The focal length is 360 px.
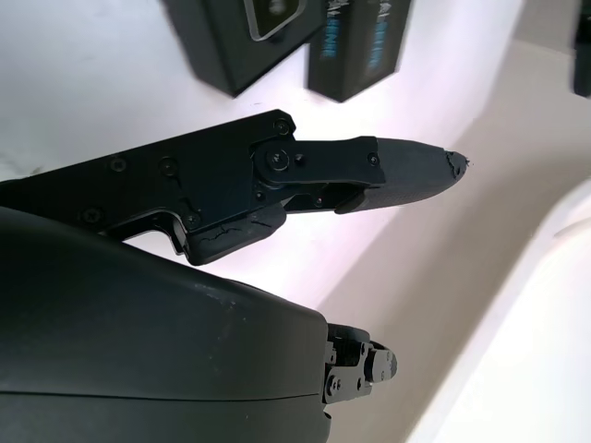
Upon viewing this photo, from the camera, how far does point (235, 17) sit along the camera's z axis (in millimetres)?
179

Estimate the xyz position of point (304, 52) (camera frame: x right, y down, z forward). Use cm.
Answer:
(0.1, -13.8, 29.3)

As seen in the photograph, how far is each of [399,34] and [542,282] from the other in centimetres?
62.2

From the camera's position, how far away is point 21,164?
0.591ft

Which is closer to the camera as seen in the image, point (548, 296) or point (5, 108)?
point (5, 108)

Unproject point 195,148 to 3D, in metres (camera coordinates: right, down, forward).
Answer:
(-0.024, -0.017, 0.081)

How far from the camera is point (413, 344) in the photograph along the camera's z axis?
2.276ft

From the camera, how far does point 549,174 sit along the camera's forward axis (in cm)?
80.8

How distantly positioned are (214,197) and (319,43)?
0.785 feet

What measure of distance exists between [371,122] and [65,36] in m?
0.35

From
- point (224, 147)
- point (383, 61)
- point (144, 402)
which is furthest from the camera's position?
point (383, 61)

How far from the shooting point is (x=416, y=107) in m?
0.55

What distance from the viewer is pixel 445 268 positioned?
0.75 metres

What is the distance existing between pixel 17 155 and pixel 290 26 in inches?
6.31

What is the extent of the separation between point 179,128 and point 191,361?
0.678 ft

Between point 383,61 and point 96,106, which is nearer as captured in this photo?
point 96,106

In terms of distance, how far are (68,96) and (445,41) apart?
50.0 cm

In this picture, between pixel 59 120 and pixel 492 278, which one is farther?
pixel 492 278

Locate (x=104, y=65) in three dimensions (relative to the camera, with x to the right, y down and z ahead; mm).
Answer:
(-103, -81, 186)

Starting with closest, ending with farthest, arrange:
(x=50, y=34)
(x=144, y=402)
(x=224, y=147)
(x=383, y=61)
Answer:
(x=144, y=402) → (x=224, y=147) → (x=50, y=34) → (x=383, y=61)

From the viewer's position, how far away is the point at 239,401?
2.85 inches

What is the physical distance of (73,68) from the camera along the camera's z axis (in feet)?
0.58

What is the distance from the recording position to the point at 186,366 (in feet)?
0.21
